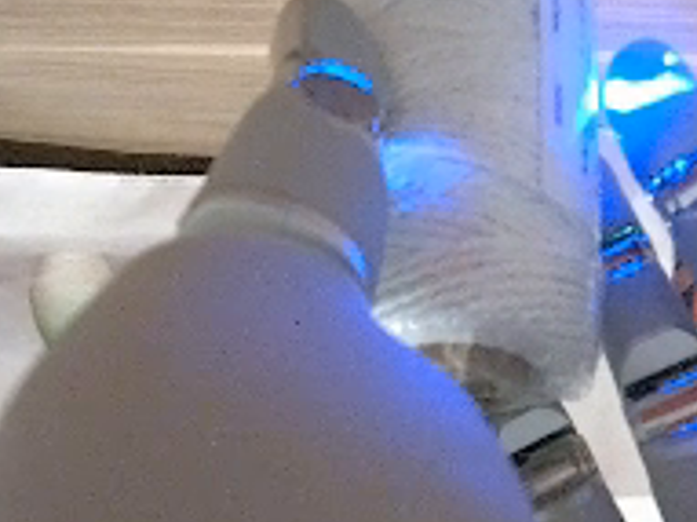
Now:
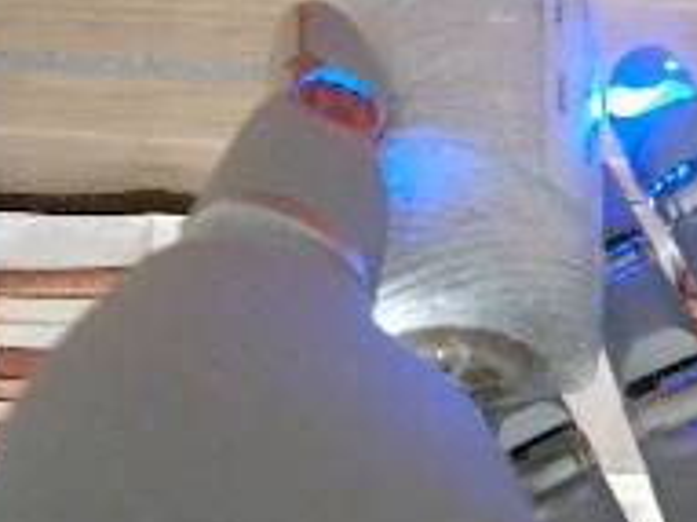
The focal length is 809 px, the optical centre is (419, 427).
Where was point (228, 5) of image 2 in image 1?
out of view
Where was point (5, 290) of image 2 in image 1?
out of view
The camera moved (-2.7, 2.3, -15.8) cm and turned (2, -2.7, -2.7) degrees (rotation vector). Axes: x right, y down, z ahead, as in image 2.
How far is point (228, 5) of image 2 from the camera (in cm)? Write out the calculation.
In image 1: out of view, so can't triangulate
Estimated depth ≈ 35.3 cm
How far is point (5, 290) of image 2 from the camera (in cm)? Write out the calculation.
In image 1: out of view, so can't triangulate
Estimated depth ≈ 62.6 cm
